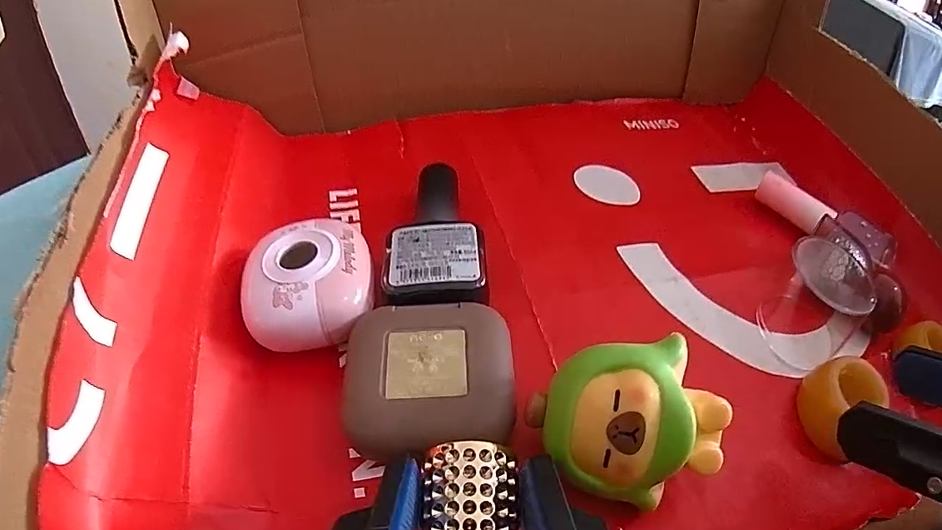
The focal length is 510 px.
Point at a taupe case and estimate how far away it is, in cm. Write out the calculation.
Position in the image: (428, 383)
Edge pixels: (342, 386), (514, 377)
Span in the image = √((514 - 342)² + (386 - 377)²) = 172 px
Actual span ≈ 4.8 cm
Distance = focal length · actual span / span in the image = 510 · 4.8 / 172 = 14.2 cm
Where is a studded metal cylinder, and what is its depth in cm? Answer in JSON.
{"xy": [468, 504], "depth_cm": 10.6}
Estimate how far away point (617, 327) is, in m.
0.17
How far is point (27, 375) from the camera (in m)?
0.09
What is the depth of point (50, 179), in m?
0.26
